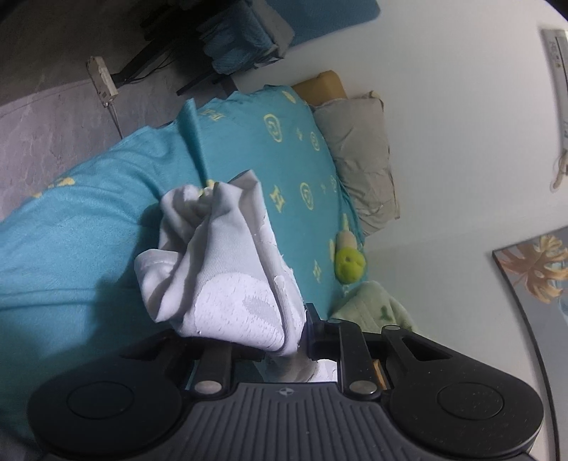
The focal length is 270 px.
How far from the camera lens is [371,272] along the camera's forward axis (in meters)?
1.52

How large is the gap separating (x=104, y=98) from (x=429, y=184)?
5.050ft

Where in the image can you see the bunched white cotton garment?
[227,270]

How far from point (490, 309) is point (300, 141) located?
111.3cm

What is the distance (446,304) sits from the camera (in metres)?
1.11

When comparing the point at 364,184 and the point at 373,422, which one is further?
the point at 364,184

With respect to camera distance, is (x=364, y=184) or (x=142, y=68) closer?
(x=142, y=68)

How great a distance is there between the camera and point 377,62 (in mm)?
987

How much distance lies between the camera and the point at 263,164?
48.4 centimetres

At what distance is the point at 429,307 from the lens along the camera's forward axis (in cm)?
114.9

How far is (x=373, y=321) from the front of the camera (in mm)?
608

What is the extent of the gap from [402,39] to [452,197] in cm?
92.8

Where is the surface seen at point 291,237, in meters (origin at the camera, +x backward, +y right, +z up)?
(-0.515, 0.009, 0.019)

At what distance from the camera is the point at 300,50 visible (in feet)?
3.36

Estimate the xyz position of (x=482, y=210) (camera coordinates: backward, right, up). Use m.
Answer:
(-1.315, 1.231, 0.228)

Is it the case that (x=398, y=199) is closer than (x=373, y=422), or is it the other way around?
(x=373, y=422)

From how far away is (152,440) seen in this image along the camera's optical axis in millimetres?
38

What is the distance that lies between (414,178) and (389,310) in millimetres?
968
